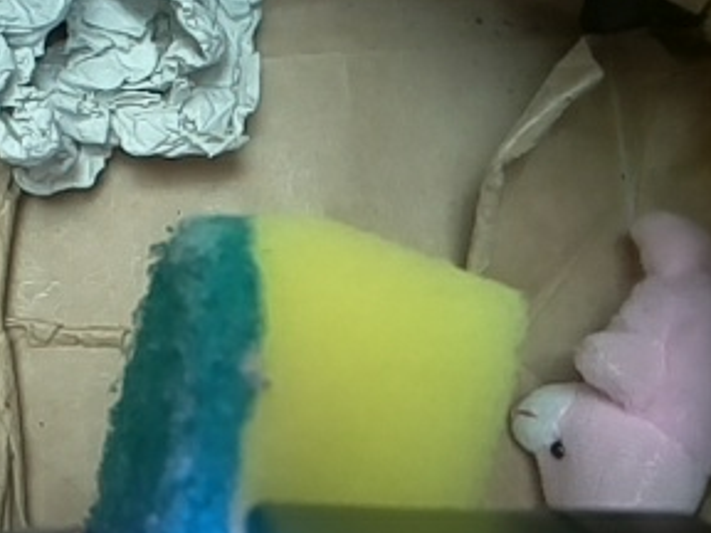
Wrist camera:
Compare the depth of the pink plush toy at (665, 371) and pixel (28, 146). Which is farther?
Answer:
Depth comparison of the pink plush toy at (665, 371) and pixel (28, 146): the farther is the pink plush toy at (665, 371).
What's the camera's distance to pixel (307, 40)?
Answer:
The distance from the camera to pixel (307, 40) is 8.0 inches.
Which one's further back, pixel (386, 169) or pixel (171, 124)?
Answer:
Checking pixel (386, 169) against pixel (171, 124), the farther from the camera turns out to be pixel (386, 169).
If I'm looking through this camera, how far away is pixel (470, 196)?
Answer:
Pixel (470, 196) is at a depth of 8.3 inches.
How far does pixel (20, 225) lie from the point of view of this shot?
Answer:
Measured from the camera, pixel (20, 225) is 7.0 inches away.
distance from the pink plush toy at (665, 371) to pixel (285, 45)?
Answer:
A straight line from the pink plush toy at (665, 371) to pixel (285, 45) would be 4.5 inches long.
